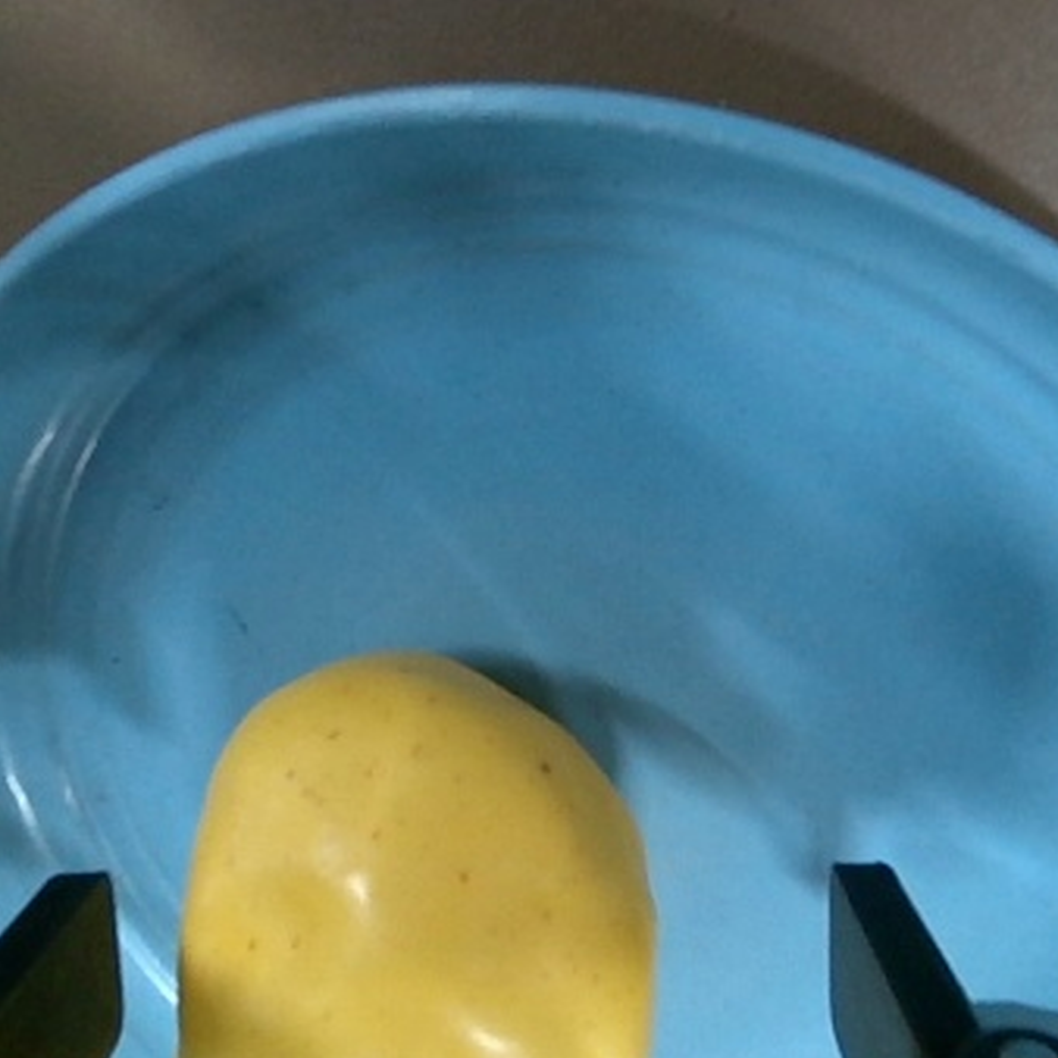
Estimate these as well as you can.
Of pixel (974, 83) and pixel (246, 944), pixel (246, 944) is higher.
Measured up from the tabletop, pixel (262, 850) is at 0.04m.
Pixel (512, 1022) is 0.04m above the tabletop.
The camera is 0.13m above the tabletop.
